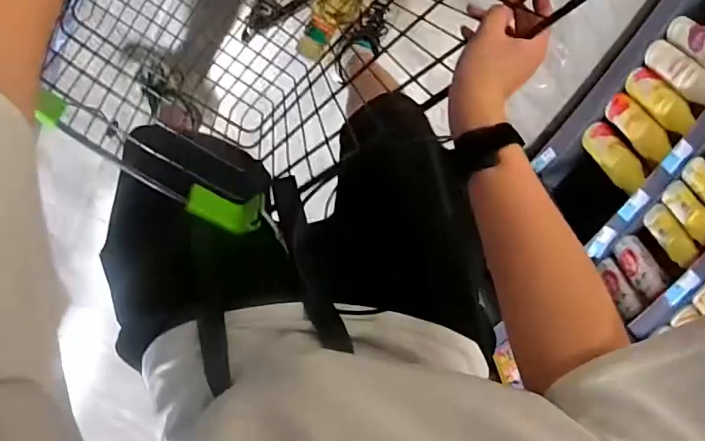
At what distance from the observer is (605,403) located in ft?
0.953

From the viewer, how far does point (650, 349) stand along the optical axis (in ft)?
0.974

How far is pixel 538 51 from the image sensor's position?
17.22 inches

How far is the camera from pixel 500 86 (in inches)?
17.01

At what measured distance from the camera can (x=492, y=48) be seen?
0.427 metres

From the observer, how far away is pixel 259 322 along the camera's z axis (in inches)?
21.63

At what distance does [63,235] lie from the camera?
172.8 cm

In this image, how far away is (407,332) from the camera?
559 mm
